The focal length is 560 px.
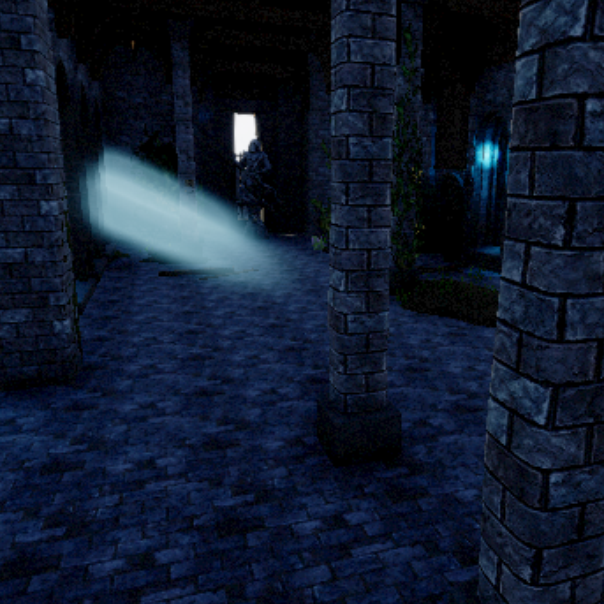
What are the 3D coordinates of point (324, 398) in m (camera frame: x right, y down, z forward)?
(0.28, 1.02, 5.98)

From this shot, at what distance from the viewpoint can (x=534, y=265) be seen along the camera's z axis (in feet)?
7.87

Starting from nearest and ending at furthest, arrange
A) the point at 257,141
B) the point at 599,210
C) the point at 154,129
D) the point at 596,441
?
the point at 599,210 < the point at 596,441 < the point at 154,129 < the point at 257,141

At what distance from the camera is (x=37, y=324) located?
308 inches

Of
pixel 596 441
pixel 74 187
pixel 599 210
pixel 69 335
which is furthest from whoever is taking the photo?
pixel 74 187

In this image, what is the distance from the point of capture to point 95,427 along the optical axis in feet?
22.0

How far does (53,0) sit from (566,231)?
11772 millimetres

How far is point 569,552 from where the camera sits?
258cm

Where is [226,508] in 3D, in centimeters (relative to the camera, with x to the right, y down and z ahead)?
(-62, 178, 501)

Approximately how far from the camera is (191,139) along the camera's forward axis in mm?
17906

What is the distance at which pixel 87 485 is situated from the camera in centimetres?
550

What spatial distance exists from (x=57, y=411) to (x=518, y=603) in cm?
601

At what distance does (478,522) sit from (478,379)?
11.3 ft

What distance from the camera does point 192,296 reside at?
527 inches

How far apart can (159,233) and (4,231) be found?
15.6 metres

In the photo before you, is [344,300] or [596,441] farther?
[344,300]

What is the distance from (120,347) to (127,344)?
202 millimetres

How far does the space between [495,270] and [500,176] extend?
9.32 ft

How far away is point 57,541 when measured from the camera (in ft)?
15.4

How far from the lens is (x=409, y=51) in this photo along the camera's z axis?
12764 mm

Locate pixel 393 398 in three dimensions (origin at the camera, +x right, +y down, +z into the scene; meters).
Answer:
(1.22, 1.25, 7.22)

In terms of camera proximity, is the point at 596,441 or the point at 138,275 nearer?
the point at 596,441

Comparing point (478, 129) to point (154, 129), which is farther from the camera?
point (154, 129)
